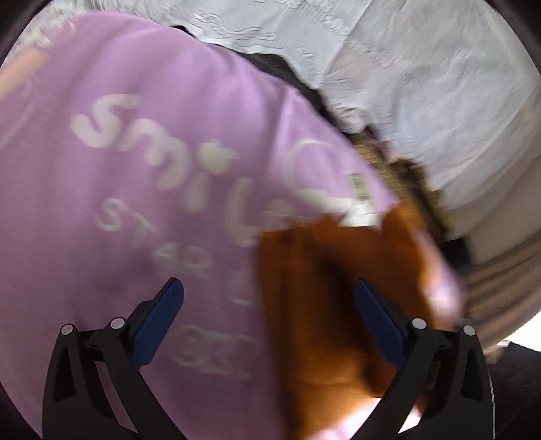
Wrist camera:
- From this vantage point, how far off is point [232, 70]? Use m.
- It's roughly 0.239 m from the lens.
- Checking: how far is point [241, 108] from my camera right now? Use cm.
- The camera is 22.1 cm from point [241, 108].
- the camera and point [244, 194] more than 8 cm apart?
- Yes.
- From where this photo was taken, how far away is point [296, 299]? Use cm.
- 14.0 cm from the camera.
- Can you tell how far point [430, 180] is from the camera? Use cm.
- That's 43.5 cm.
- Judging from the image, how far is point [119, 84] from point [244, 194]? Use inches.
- ~6.8 in
